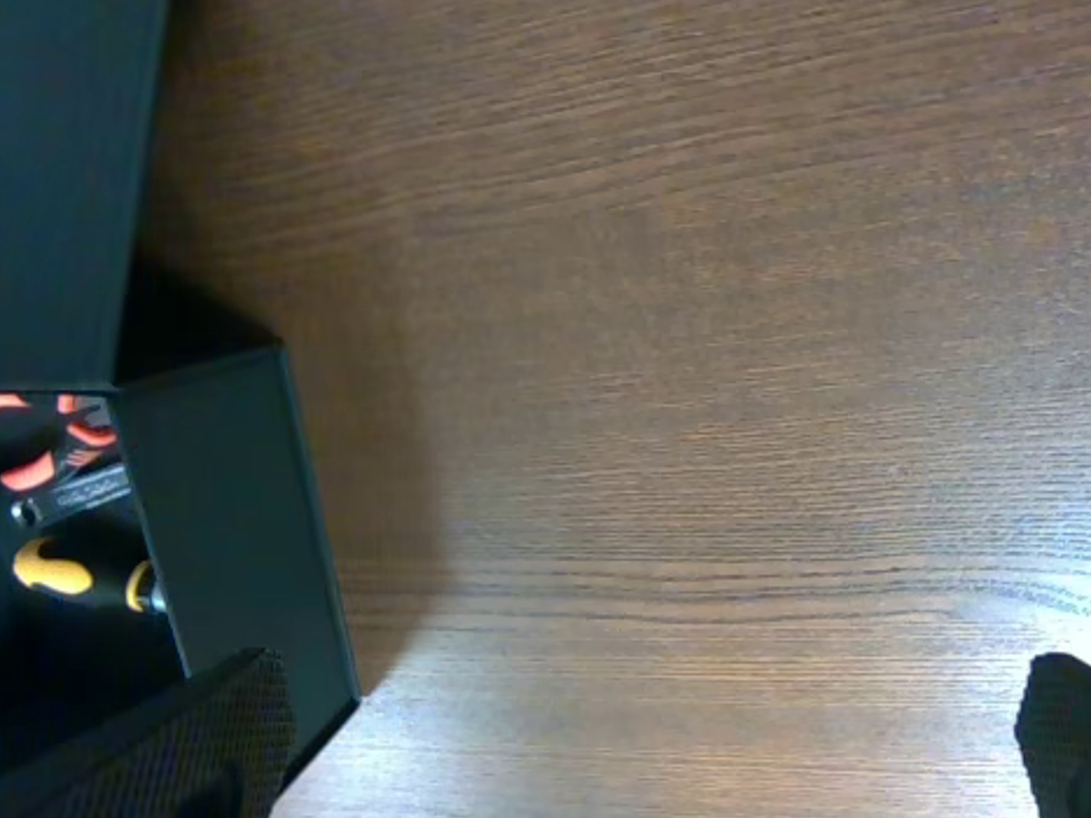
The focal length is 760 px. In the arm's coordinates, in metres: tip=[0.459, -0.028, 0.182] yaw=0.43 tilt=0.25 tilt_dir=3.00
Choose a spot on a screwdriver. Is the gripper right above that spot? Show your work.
Screwdriver: pixel (96, 578)
Spot straight below the gripper: (769, 362)
Offset right in the picture ≈ -0.299 m
Offset up in the picture ≈ -0.114 m
Picture right, in the arm's axes = (cos(yaw), sin(yaw)) = (cos(0.43), sin(0.43)) = (0.909, 0.417)
Picture up, in the arm's axes = (-sin(yaw), cos(yaw)) = (-0.417, 0.909)
Move = offset right × picture right + offset up × picture up = -0.299 × (0.909, 0.417) + (-0.114) × (-0.417, 0.909) = (-0.224, -0.228) m
Target = tip + move = (0.459, -0.028) + (-0.224, -0.228) = (0.235, -0.256) m
Length of the move = √((-0.224)² + (-0.228)²) = 0.320 m
Lined up (within 0.02 m)? 0.320 ≥ 0.02, so no
